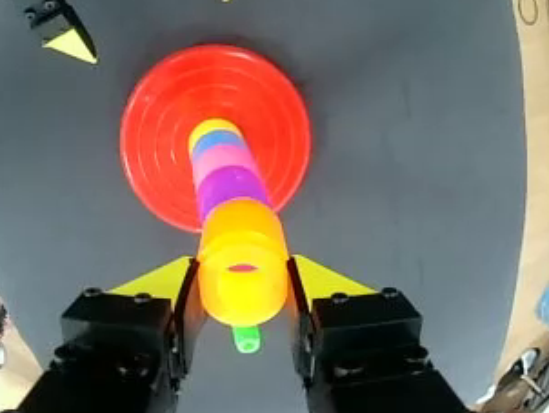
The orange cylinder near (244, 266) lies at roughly 106 mm from the camera.
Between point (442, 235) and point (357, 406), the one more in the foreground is point (357, 406).
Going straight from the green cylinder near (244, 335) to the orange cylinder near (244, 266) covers 298 mm.
